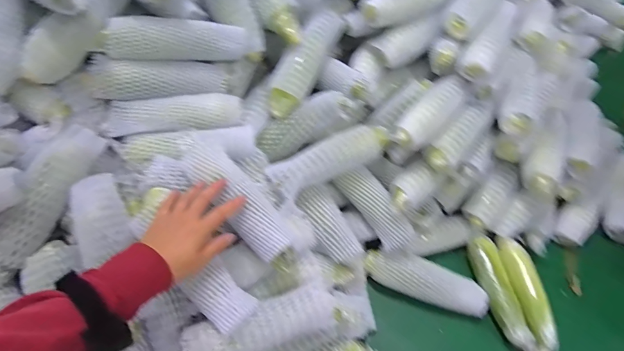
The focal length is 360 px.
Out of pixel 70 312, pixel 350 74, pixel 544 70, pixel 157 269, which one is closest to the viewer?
pixel 70 312

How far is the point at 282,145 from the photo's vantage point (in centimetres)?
66.9

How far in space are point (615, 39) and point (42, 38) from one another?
142.7 centimetres

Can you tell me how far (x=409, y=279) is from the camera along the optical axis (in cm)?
68.5

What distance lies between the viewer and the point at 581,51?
995mm

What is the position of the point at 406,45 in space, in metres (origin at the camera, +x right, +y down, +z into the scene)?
(0.178, -0.243, 0.666)

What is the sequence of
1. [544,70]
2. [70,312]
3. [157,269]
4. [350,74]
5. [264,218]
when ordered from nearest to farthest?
1. [70,312]
2. [157,269]
3. [264,218]
4. [350,74]
5. [544,70]

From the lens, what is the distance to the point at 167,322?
53.2 centimetres

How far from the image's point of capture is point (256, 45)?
0.661m

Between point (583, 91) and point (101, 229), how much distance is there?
3.358 feet

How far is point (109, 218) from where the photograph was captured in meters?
0.514

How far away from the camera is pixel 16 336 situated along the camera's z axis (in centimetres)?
33.4

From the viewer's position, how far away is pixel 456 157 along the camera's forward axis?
636 mm

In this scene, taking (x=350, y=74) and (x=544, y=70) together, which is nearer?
(x=350, y=74)

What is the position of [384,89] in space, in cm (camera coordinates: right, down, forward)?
(14.8, -17.4, 72.4)

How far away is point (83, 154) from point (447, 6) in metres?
0.656

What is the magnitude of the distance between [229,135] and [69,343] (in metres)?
0.346

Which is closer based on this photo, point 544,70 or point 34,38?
point 34,38

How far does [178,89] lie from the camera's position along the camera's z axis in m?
0.625

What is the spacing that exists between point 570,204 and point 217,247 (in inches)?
27.73

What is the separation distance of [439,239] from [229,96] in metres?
0.494

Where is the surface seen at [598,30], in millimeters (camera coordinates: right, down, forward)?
(844, -427, 1020)

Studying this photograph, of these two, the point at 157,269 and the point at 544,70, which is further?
the point at 544,70
